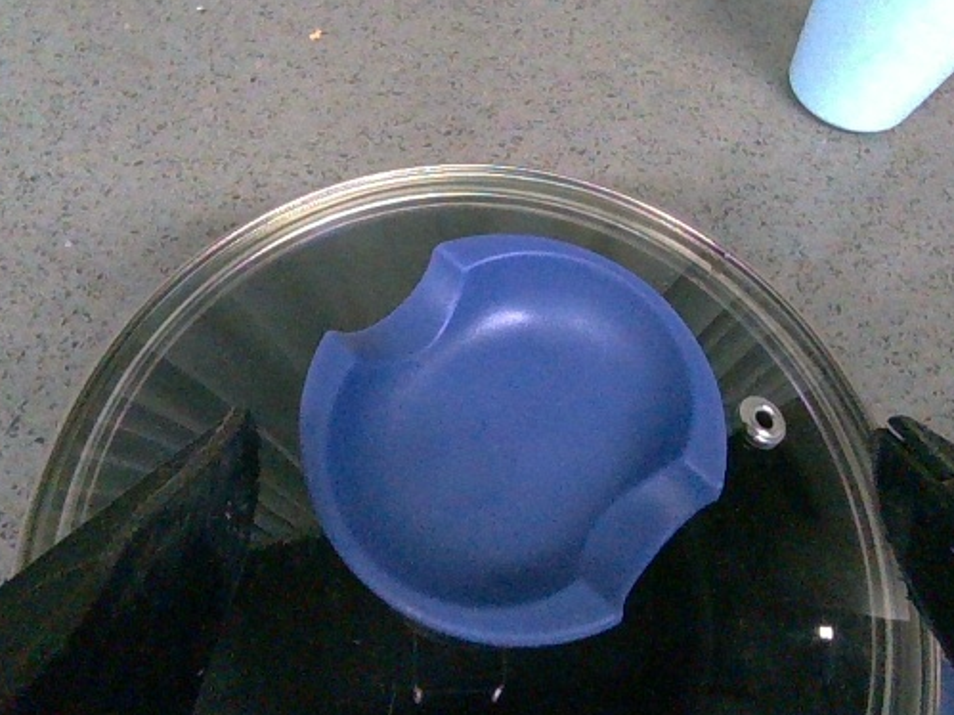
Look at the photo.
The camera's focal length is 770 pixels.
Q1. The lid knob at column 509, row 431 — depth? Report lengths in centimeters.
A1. 10.7 centimeters.

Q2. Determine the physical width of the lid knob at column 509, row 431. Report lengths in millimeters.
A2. 50 millimeters.

